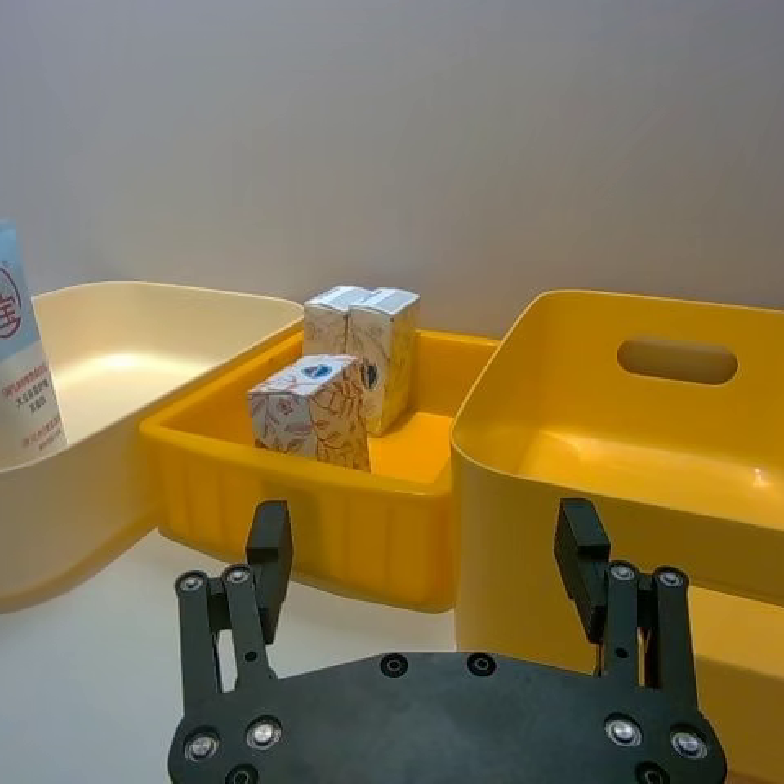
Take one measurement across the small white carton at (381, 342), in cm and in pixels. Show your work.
Actual span ≈ 10.9 cm
Endpoints: (373, 433), (386, 290)
Apparent span = √((386 − 373)² + (433 − 290)²) = 144 px
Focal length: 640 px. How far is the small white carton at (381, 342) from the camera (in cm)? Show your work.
Depth = focal length × actual span ÷ apparent span = 640 × 10.9 ÷ 144 = 48.4 cm
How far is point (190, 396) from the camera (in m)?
0.389
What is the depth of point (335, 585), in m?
0.340
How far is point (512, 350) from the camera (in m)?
0.379
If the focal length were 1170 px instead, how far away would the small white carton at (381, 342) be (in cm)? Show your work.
Depth = focal length × actual span ÷ apparent span = 1170 × 10.9 ÷ 144 = 88.6 cm
